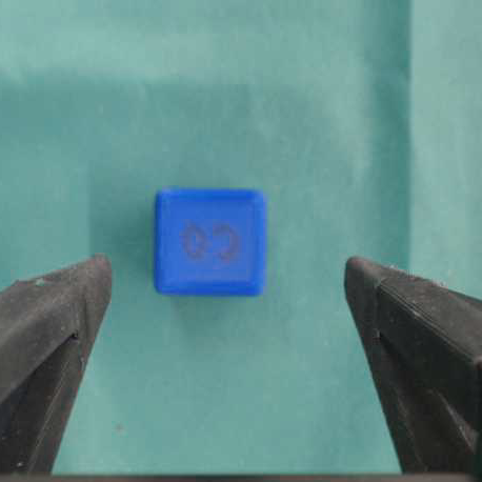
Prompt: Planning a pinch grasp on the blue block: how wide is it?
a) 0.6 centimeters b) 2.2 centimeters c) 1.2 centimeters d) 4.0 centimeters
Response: d

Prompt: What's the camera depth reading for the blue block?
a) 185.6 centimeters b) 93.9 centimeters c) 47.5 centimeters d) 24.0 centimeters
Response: d

